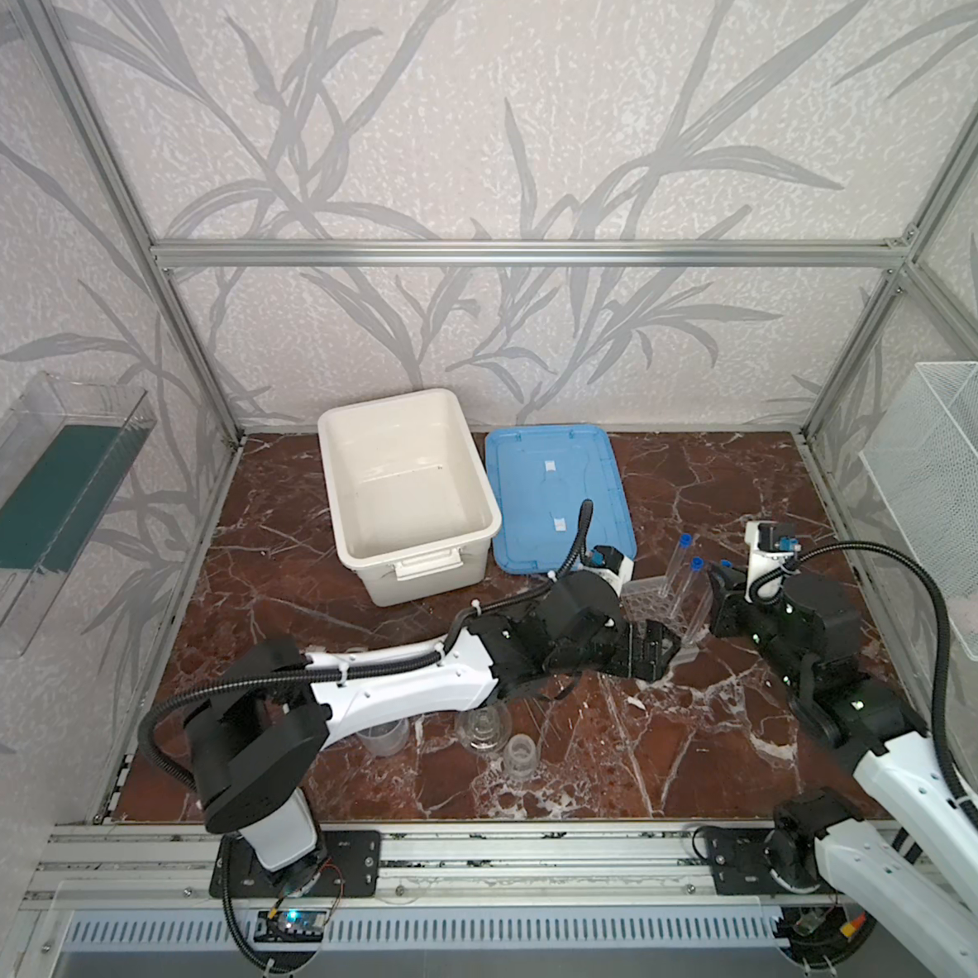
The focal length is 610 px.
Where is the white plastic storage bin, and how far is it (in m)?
(412, 505), 1.114 m
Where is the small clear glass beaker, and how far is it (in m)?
(521, 765), 0.824 m
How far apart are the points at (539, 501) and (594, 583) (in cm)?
49.2
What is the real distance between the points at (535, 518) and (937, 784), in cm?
68.5
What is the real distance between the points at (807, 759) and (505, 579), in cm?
50.3
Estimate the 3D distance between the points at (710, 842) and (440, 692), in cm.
47.2
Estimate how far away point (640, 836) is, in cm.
78.6
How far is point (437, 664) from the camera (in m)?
0.538
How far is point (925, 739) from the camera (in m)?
0.530
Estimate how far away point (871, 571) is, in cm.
108.9
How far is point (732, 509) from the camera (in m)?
1.114
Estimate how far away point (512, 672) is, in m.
0.576
